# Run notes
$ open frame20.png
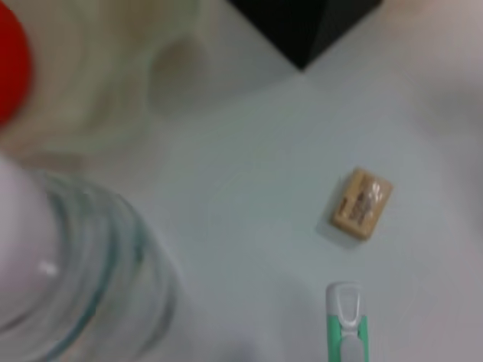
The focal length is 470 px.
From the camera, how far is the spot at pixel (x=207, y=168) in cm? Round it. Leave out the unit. 26
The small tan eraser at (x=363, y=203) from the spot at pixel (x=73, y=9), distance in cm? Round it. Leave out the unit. 20
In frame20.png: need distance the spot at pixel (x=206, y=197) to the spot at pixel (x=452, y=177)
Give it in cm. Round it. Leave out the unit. 14
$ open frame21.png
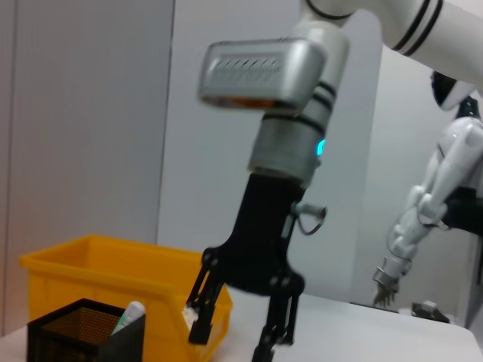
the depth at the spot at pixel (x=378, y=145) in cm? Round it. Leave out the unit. 250
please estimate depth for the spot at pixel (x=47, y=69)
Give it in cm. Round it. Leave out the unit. 60
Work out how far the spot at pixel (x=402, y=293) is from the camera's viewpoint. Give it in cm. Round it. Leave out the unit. 252
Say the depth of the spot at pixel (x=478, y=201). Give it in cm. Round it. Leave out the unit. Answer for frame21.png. 190
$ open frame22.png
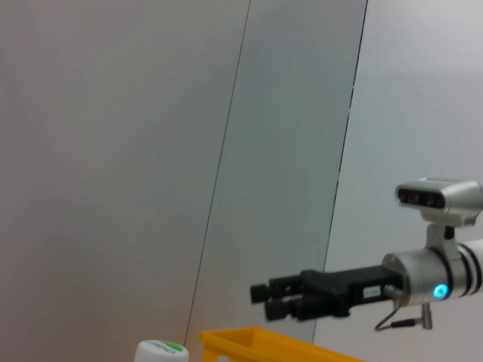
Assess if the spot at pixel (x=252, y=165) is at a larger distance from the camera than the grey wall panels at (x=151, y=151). Yes
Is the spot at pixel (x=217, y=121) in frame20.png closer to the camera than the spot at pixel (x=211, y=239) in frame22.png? Yes
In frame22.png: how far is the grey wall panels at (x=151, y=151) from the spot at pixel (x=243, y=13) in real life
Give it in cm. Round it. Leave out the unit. 28
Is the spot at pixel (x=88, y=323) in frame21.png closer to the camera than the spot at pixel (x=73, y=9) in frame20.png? No
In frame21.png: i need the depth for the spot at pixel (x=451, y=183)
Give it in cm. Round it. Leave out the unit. 188
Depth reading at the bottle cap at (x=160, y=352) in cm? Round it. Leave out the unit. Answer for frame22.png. 27
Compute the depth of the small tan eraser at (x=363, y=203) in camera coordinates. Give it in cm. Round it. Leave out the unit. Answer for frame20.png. 25
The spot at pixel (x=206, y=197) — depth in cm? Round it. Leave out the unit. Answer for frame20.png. 26
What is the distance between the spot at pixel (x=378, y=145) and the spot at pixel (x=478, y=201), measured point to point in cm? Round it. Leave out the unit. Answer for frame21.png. 69
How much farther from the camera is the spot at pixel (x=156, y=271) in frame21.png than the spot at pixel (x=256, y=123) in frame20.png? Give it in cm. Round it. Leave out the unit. 35
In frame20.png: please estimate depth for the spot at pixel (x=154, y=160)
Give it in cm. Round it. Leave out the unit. 26
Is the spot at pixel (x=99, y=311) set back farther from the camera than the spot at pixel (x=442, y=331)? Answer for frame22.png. No
